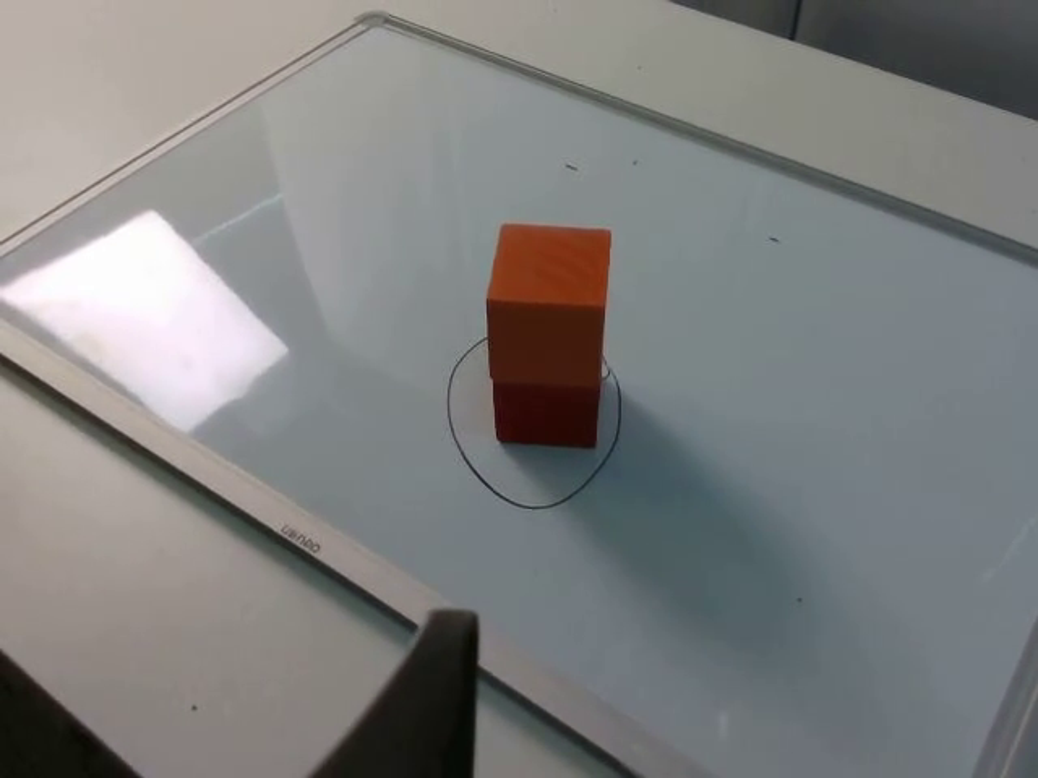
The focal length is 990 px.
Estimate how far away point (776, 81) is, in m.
0.71
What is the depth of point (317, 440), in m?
0.48
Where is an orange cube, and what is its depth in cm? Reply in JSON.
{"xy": [550, 307], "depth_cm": 39.7}
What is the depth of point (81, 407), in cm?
50.1
